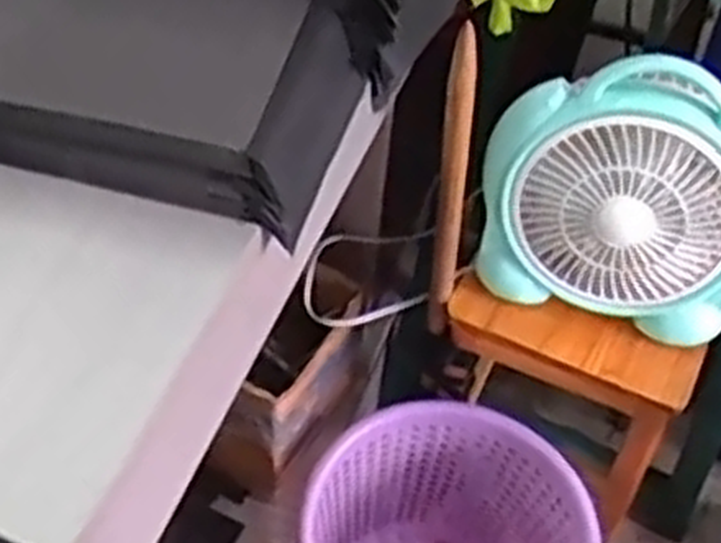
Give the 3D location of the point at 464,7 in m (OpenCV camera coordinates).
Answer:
(0.089, -0.226, 0.961)

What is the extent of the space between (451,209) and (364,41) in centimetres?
24.9

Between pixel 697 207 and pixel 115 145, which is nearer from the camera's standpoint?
pixel 115 145

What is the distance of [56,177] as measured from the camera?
26.42 inches

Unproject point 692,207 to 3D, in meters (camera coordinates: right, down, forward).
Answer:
(0.264, -0.051, 0.901)

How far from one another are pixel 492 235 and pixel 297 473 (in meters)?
0.340

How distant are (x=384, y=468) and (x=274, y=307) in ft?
1.574

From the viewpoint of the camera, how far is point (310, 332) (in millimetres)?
1097

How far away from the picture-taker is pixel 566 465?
3.449 feet

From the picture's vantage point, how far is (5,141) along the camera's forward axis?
65.5 cm

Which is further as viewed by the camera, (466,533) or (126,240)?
(466,533)

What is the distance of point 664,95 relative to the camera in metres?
0.871

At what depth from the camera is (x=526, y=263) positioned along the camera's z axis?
0.982 meters

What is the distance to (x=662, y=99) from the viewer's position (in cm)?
87.0

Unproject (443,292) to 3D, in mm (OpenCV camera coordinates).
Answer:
(75, 19, 1012)

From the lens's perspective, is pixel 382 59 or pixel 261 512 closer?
pixel 382 59

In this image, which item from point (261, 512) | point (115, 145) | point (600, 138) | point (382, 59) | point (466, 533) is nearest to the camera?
point (115, 145)

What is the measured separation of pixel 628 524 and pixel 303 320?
0.495 m

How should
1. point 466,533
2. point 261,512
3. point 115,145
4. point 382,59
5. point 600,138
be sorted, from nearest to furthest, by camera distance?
point 115,145, point 382,59, point 600,138, point 261,512, point 466,533

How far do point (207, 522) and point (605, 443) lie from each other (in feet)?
1.762

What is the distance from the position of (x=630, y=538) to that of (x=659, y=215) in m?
0.535

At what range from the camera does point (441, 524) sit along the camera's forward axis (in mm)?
1266

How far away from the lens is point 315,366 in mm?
1026
